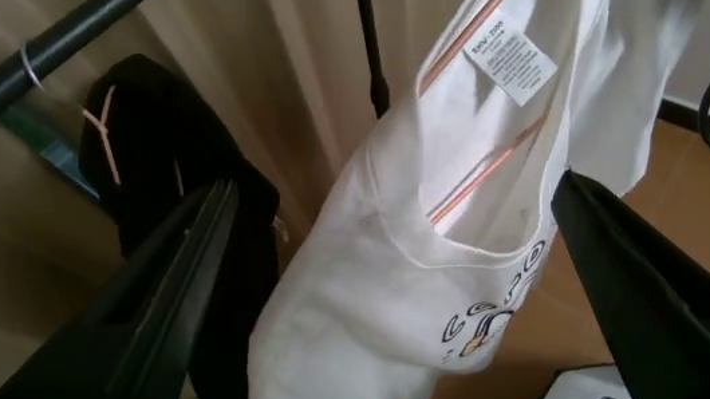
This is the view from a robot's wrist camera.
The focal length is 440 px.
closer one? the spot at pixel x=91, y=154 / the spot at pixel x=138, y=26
The spot at pixel x=91, y=154.
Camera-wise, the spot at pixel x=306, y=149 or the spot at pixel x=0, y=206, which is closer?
The spot at pixel x=0, y=206.
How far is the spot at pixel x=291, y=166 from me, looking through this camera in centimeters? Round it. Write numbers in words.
One hundred eight centimetres.
